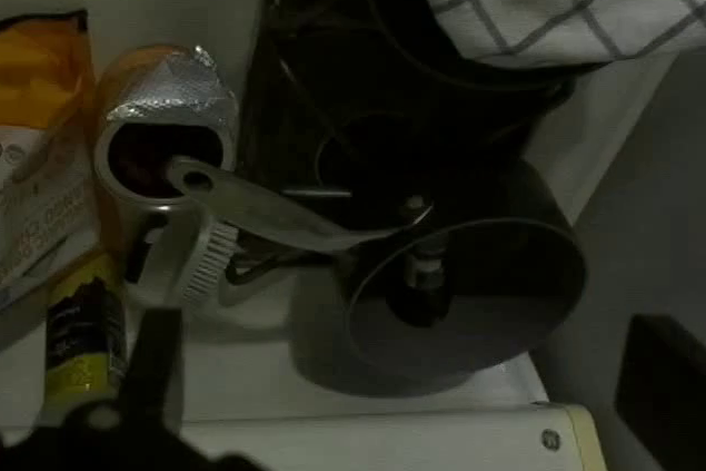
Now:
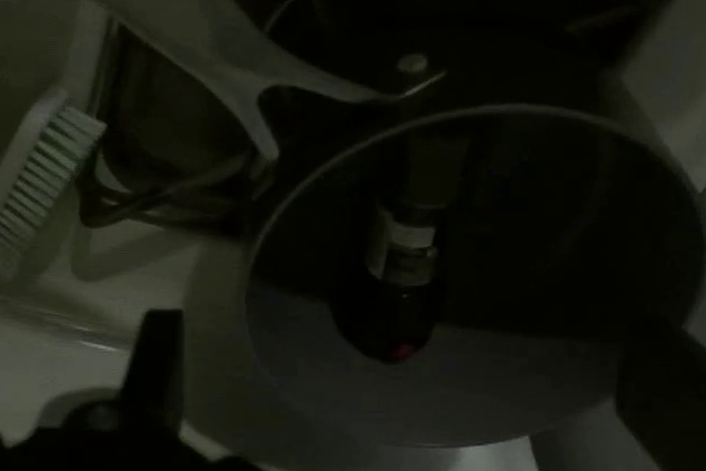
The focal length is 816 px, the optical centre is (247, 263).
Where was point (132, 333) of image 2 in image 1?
[261, 332]
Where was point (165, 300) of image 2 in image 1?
[277, 308]
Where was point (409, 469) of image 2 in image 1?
[449, 379]
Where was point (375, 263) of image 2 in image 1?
[410, 280]
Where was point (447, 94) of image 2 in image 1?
[436, 220]
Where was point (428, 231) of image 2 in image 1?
[437, 261]
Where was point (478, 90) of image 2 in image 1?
[451, 216]
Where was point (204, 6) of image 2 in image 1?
[319, 224]
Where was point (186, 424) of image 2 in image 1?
[307, 382]
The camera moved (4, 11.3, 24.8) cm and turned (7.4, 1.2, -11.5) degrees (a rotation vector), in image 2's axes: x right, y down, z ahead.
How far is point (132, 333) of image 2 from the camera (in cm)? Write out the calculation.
Same point in image 1: (261, 332)
Lens distortion: small
Without the rotation = (261, 332) rotated by (-7.4, -1.2, 11.5) degrees = (219, 439)
Disparity in y = 439 - 333 = 106 px
Pixels from centre = 439 - 263 = 176 px
Depth = (focal length * move down - pixels from centre * move ahead) / disparity = (816 * 11.3 - 176 * 24.8) / 106 = (9220.8 - 4364.8) / 106 = 4856 / 106 = 45.8 cm
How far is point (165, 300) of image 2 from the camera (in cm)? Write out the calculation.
Same point in image 1: (277, 308)
Lens distortion: small
Without the rotation = (277, 308) rotated by (-7.4, -1.2, 11.5) degrees = (240, 418)
Disparity in y = 418 - 300 = 118 px
Pixels from centre = 418 - 263 = 155 px
Depth = (focal length * move down - pixels from centre * move ahead) / disparity = (816 * 11.3 - 155 * 24.8) / 118 = (9220.8 - 3844) / 118 = 5376.8 / 118 = 45.6 cm
